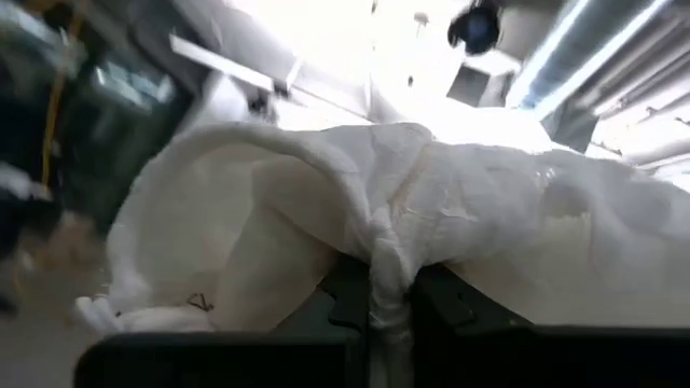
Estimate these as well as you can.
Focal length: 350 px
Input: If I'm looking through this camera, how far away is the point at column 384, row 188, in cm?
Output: 9.3 centimeters
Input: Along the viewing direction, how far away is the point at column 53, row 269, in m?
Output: 3.354 meters
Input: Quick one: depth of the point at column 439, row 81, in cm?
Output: 262.4 centimeters
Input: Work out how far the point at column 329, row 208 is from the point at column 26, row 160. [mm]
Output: 3486 millimeters
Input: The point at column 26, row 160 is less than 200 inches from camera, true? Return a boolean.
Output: true
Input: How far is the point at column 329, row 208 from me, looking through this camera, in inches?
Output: 3.7 inches
